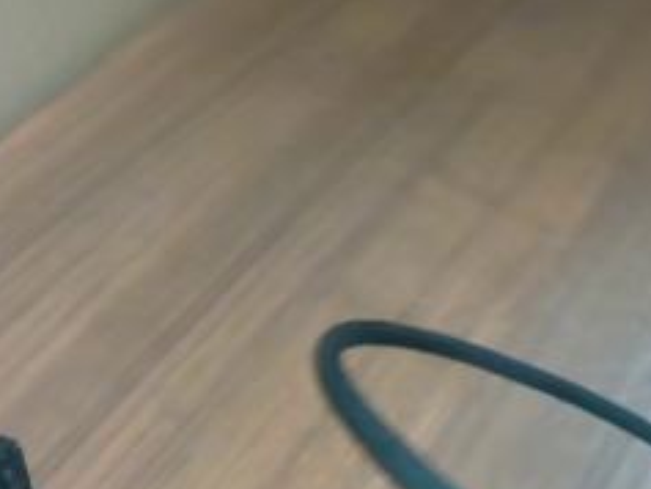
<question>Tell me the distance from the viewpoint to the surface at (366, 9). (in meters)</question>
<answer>Around 0.692 m.</answer>
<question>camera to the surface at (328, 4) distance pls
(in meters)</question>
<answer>Around 0.703 m.</answer>
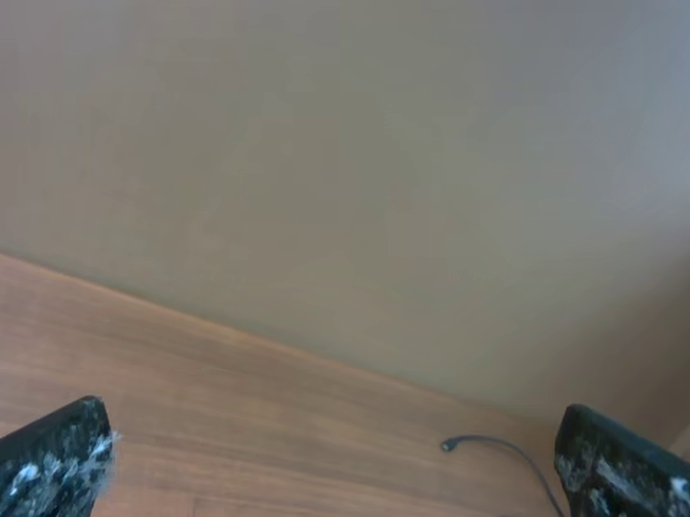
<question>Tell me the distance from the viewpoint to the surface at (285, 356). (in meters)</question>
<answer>Around 0.635 m.</answer>
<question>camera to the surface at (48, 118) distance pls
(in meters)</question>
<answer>Around 0.504 m.</answer>
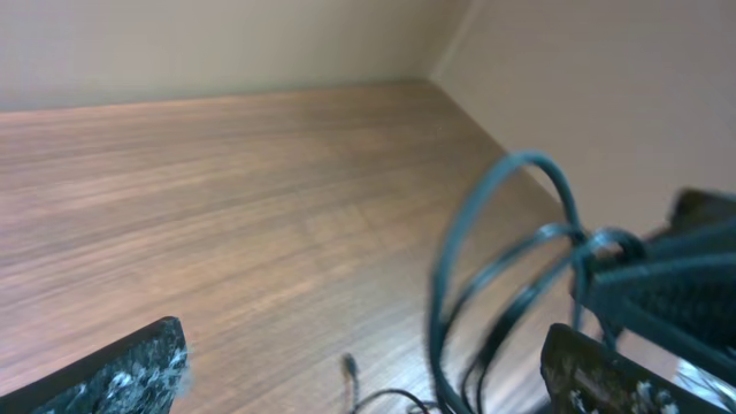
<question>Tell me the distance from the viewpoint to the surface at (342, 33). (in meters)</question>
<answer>Around 0.716 m.</answer>
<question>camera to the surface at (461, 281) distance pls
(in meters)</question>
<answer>Around 0.574 m.</answer>
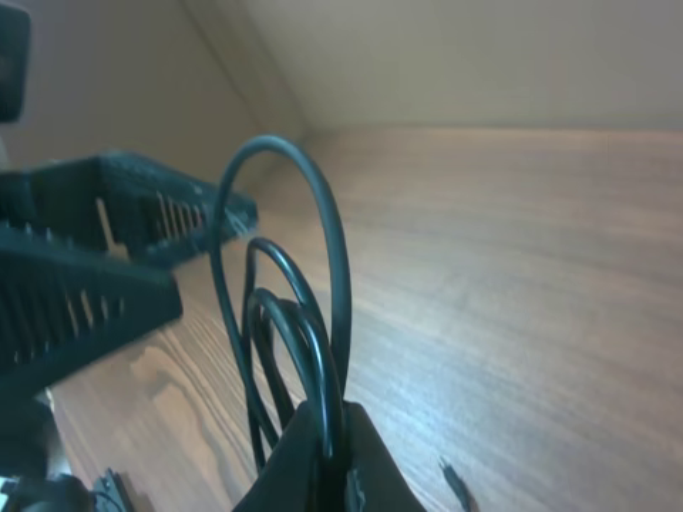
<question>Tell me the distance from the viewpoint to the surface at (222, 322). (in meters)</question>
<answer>Around 0.724 m.</answer>
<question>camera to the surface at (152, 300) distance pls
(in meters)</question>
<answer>Around 0.127 m.</answer>
